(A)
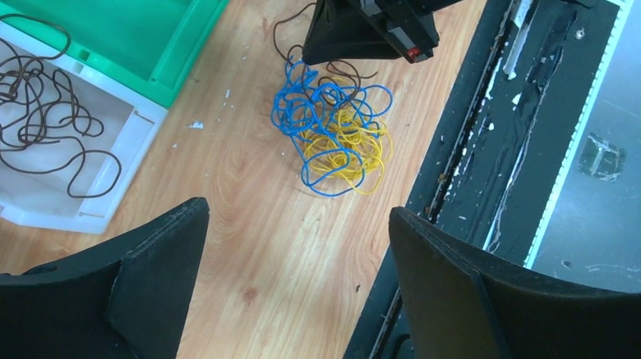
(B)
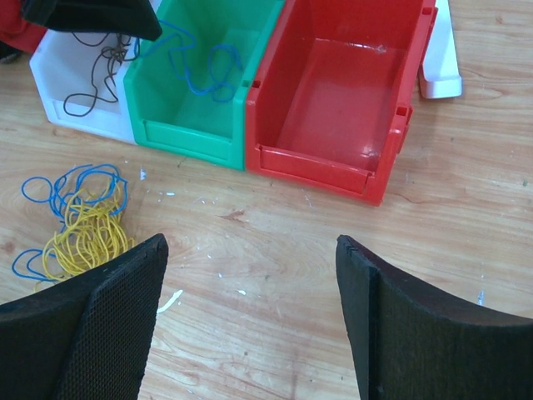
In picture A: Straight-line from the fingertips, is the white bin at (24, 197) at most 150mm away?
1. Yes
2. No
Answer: 2. No
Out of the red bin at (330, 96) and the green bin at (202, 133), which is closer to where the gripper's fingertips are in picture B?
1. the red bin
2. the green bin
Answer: 2. the green bin
